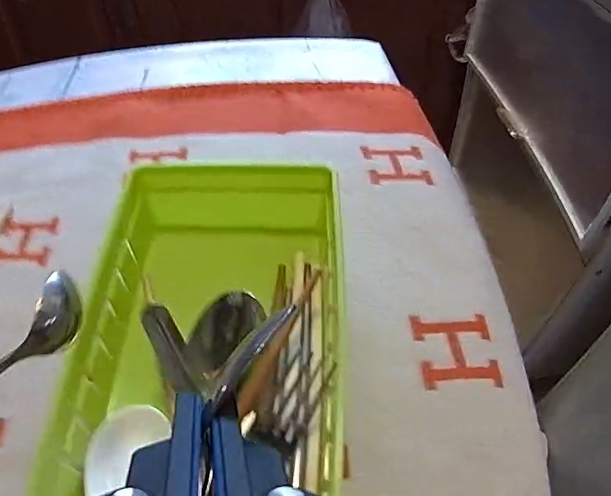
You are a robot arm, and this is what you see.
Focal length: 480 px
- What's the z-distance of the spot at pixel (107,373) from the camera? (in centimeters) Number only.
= 21.2
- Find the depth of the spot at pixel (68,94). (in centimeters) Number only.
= 42.2
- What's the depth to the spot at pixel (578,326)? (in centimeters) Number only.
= 67.8
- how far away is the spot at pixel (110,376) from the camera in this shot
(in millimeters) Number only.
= 216
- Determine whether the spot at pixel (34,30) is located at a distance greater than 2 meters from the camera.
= No
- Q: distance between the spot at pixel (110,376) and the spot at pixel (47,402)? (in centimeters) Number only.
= 4.0
